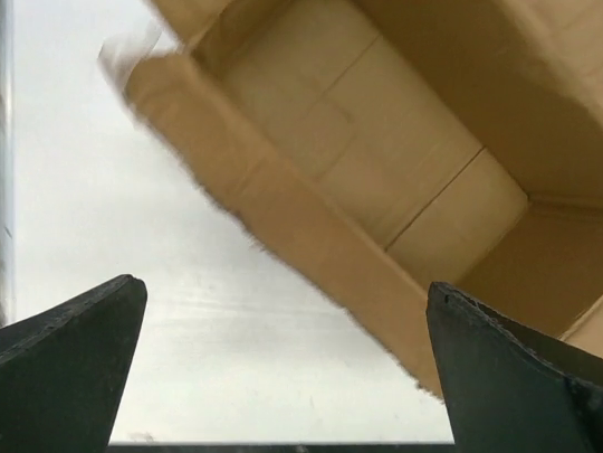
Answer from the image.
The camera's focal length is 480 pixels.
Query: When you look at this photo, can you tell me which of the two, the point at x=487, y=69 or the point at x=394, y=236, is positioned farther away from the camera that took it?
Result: the point at x=394, y=236
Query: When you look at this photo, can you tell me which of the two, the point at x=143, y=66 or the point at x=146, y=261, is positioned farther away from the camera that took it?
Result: the point at x=146, y=261
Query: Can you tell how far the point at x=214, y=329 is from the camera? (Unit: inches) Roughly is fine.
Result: roughly 15 in
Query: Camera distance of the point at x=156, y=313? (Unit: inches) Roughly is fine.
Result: roughly 14 in
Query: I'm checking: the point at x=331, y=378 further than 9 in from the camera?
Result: yep
